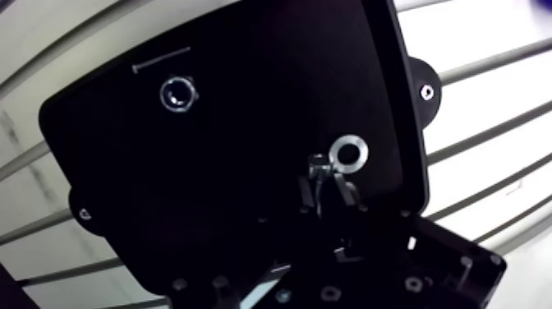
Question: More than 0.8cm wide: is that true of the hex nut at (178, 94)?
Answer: yes

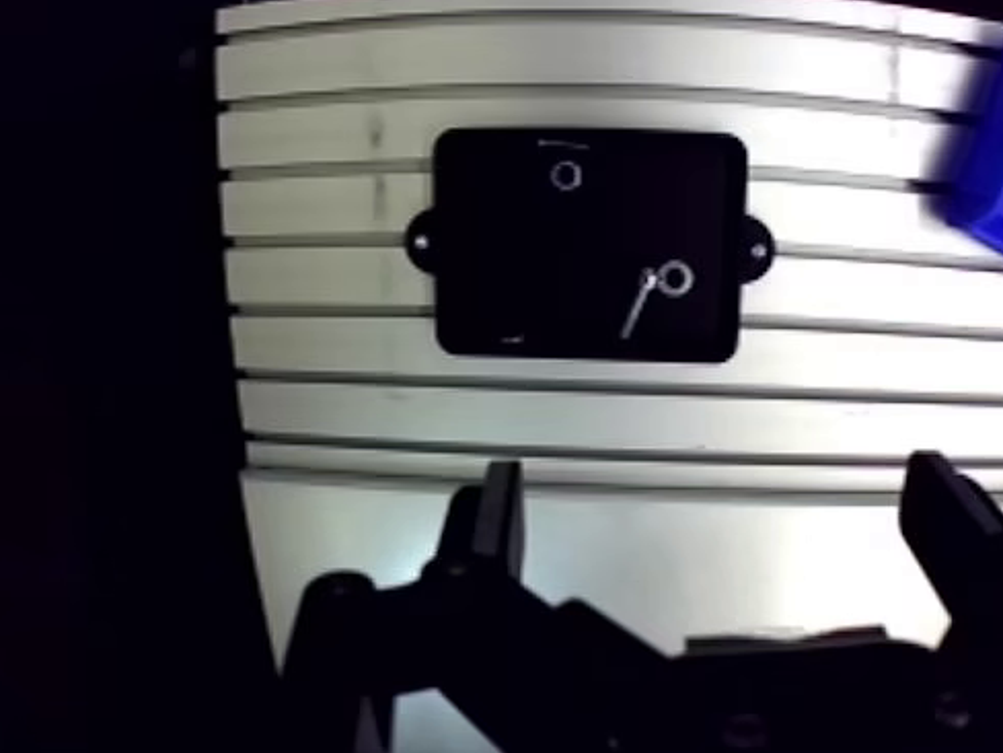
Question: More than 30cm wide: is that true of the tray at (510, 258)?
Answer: no

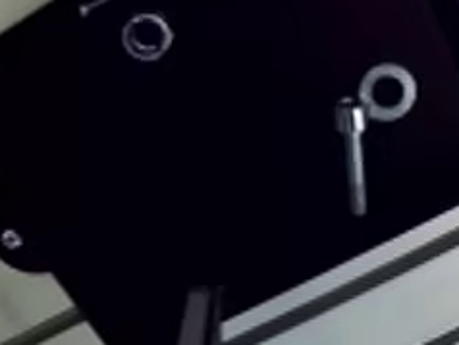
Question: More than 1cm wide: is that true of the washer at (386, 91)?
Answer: yes

